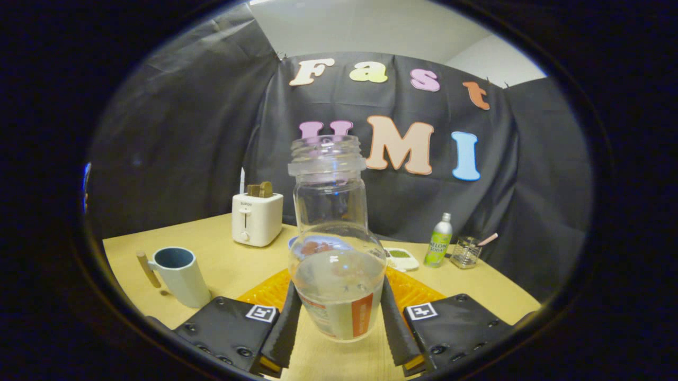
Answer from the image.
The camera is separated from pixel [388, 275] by 117 millimetres.
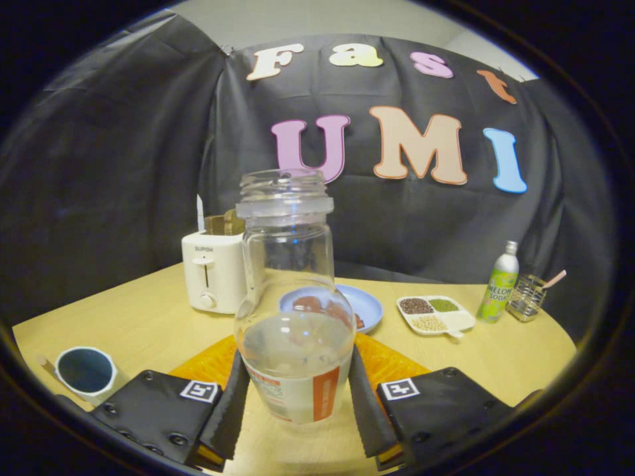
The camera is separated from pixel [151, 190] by 618 millimetres.
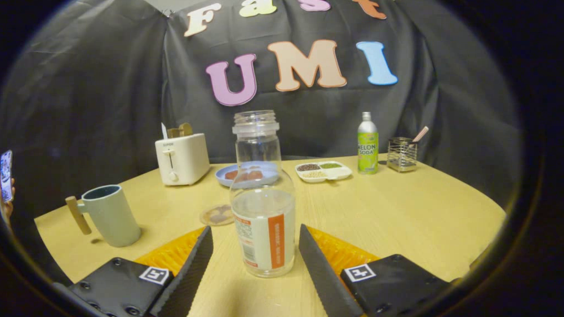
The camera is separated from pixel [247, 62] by 834 millimetres.
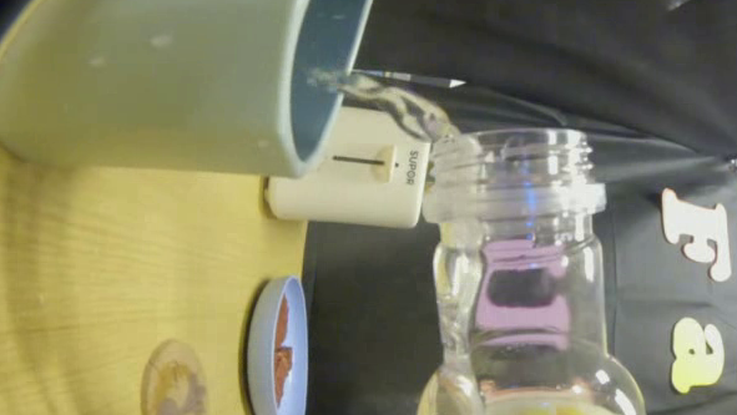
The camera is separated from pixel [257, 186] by 392 millimetres.
